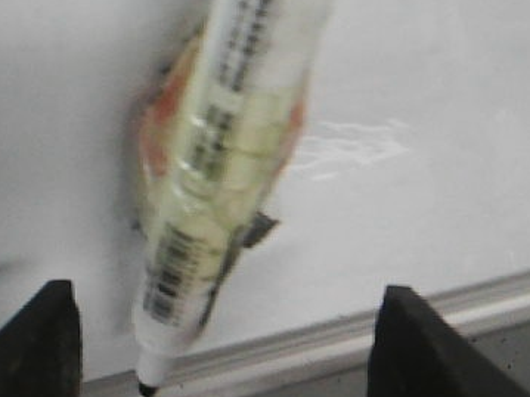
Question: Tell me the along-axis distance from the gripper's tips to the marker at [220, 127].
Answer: 5 mm.

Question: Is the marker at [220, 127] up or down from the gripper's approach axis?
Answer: Up.

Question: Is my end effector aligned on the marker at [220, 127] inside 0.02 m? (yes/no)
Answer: No.

